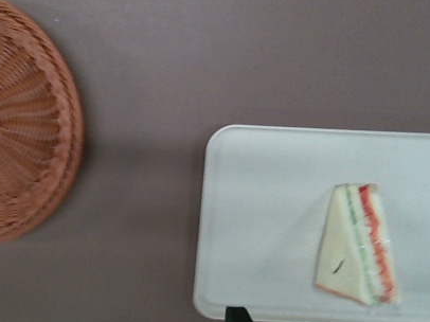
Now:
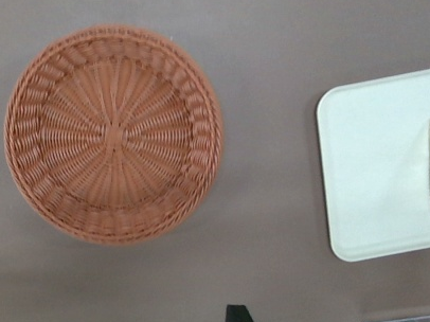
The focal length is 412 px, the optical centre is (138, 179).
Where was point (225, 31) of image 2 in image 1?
[120, 26]
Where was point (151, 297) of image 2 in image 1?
out of view
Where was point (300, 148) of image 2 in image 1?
[182, 183]
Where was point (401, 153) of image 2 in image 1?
[295, 215]
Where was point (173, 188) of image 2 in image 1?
[27, 192]
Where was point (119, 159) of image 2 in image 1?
out of view
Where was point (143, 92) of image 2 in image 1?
[10, 76]
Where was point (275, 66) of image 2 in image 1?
[172, 82]
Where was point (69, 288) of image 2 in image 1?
out of view
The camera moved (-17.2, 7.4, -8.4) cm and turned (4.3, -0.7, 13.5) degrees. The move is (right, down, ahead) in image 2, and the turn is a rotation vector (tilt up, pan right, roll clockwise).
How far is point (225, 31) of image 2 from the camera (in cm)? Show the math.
In image 1: (120, 26)
Lens distortion: small
Without the rotation = (120, 26) rotated by (-4.3, 0.7, -13.5) degrees = (95, 68)
Disparity in x = 95 - 225 = -130 px
Pixels from centre = 95 - 138 = -43 px
Depth = (focal length * move right - pixels from centre * move ahead) / disparity = (412 * (-17.2) - (-43) * (-8.4)) / (-130) = (-7086.4 - 361.2) / (-130) = -7447.6 / (-130) = 57.3 cm
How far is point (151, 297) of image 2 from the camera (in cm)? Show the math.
In image 1: out of view, so can't triangulate
Depth: about 65.1 cm
